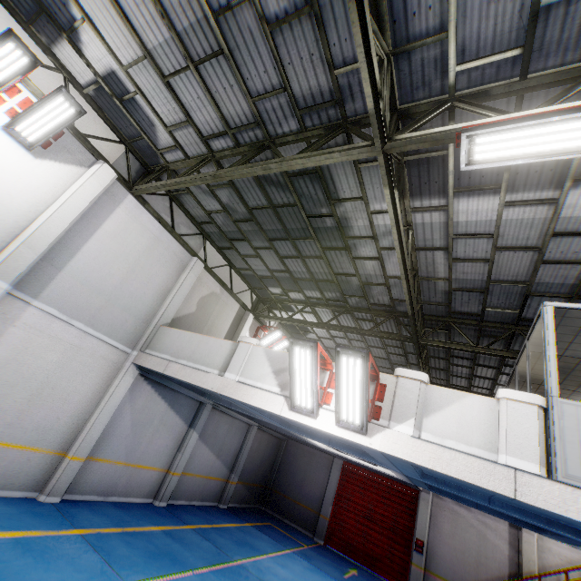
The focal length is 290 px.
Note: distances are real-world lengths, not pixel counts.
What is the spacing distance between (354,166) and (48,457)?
34.9ft

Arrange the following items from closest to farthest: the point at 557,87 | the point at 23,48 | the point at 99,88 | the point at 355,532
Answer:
the point at 557,87 → the point at 23,48 → the point at 99,88 → the point at 355,532

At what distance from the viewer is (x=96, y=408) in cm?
841

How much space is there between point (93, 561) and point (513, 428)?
8.35m

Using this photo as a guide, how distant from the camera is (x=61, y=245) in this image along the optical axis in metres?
7.47

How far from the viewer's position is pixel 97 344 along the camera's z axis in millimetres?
8391

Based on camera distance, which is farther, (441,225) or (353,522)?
(353,522)

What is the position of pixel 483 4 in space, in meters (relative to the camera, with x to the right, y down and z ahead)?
(2.63, -3.91, 3.96)

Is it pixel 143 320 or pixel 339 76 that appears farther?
pixel 143 320

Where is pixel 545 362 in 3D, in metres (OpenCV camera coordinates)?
(4.31, 1.22, 4.92)

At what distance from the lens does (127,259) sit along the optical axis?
29.3 ft

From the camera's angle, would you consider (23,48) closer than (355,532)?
Yes

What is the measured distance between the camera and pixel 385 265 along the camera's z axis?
30.6ft

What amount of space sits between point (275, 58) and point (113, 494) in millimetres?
12491

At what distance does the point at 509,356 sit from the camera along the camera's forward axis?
9.01 metres

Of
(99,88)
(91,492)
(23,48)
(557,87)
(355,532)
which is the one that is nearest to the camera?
(557,87)

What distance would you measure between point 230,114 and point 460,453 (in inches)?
320

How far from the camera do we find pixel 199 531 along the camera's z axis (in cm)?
961

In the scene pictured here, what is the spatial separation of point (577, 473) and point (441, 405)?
5.93 ft

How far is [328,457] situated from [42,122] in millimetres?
18205

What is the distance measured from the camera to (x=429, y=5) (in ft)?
13.6

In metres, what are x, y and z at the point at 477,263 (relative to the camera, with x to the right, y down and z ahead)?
(5.07, -0.73, 7.89)

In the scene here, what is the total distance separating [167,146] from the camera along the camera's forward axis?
831cm
